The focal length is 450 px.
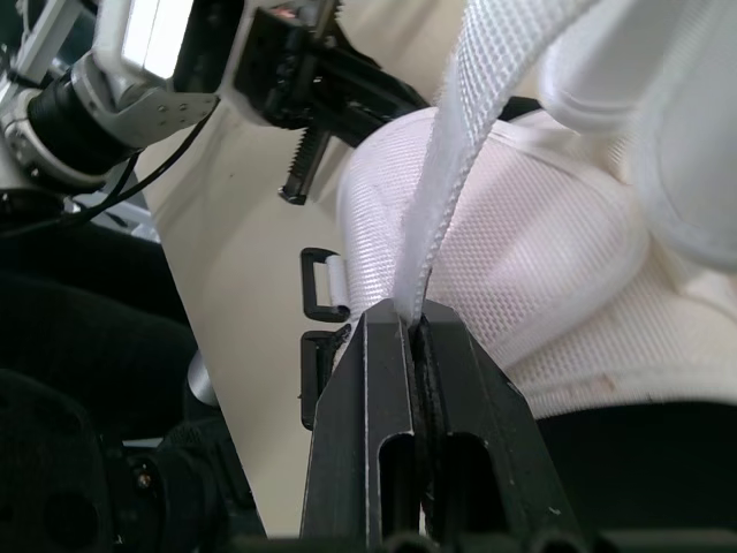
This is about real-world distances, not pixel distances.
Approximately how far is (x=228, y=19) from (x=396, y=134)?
8.1 centimetres

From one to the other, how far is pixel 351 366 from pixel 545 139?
0.101 m

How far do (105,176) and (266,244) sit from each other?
14.8 centimetres

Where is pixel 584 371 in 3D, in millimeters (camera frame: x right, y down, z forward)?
(50, 21, 102)

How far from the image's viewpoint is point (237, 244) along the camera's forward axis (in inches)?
10.37

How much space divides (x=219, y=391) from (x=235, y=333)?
3.1 centimetres

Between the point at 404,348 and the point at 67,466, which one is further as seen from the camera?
the point at 67,466

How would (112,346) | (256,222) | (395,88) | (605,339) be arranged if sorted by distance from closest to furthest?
(605,339), (395,88), (256,222), (112,346)

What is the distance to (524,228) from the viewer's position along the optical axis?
0.113 m

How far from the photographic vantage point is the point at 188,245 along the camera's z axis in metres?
0.296

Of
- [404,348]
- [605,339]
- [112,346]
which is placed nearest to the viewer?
[404,348]

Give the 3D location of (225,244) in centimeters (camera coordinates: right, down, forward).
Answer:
(-8.7, -2.2, 27.2)

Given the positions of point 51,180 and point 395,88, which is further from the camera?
point 51,180

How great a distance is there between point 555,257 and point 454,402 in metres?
0.058

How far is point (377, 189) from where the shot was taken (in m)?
0.131

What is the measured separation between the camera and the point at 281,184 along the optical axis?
0.253m

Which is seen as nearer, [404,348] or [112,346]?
[404,348]

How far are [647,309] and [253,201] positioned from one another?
21.5 centimetres

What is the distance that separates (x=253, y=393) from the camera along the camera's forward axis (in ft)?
0.728

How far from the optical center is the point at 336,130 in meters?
0.198

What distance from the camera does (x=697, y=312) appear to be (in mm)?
104

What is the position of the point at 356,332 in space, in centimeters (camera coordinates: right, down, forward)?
(-0.2, 0.9, 7.8)

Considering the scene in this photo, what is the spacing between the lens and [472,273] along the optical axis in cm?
11.0
